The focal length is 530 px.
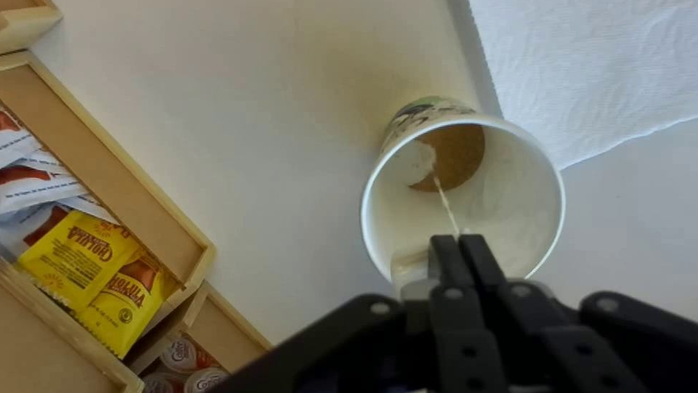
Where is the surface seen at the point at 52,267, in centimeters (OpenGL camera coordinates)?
(-15.8, -3.8, -28.8)

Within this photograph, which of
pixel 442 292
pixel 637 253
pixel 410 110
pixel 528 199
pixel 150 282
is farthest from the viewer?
pixel 637 253

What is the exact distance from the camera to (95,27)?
1.056ft

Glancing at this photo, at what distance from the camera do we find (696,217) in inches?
13.90

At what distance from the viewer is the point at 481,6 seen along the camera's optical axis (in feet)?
0.953

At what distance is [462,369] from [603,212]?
305 millimetres

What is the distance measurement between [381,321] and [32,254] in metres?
0.243

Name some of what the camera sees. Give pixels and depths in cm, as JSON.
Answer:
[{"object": "thin white stream", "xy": [446, 204], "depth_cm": 33.0}]

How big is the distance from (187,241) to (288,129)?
0.346ft

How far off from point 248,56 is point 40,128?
0.404ft

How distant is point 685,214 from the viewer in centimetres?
35.2

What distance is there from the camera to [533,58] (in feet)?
1.007

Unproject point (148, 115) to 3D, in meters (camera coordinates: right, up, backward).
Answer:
(-0.127, 0.052, -0.342)

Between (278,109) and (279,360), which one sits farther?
(278,109)

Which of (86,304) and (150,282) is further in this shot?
(150,282)

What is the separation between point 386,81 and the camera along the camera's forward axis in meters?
0.323

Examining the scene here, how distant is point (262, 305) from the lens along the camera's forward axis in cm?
39.8

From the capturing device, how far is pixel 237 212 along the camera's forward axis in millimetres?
366
